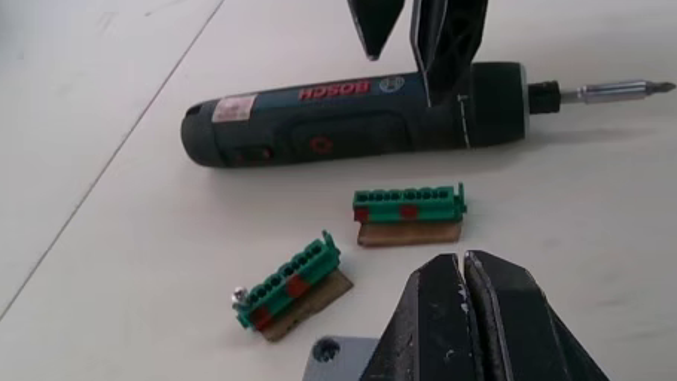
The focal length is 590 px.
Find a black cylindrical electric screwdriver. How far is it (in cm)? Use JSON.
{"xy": [369, 115], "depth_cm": 25.6}
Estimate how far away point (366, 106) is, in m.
0.255
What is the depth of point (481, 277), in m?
0.082
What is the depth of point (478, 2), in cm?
20.2
